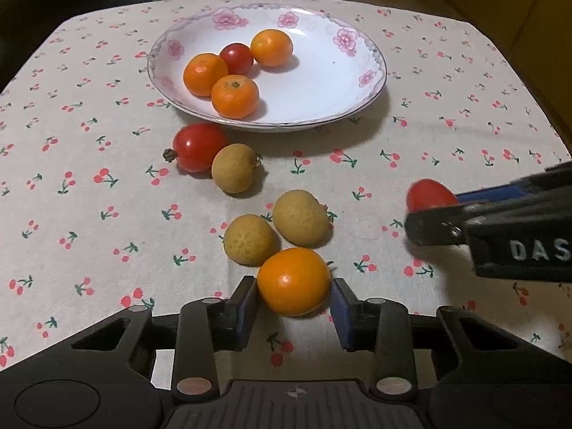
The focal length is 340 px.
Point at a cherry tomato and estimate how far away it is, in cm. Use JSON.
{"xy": [197, 142], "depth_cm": 19.2}
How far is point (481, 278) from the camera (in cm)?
19.0
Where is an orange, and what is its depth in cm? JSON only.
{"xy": [293, 281], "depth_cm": 14.5}
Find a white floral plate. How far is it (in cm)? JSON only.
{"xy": [333, 74], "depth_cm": 27.3}
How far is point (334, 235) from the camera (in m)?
0.20
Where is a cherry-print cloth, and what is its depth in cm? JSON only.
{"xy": [64, 219], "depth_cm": 17.8}
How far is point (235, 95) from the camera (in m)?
0.21
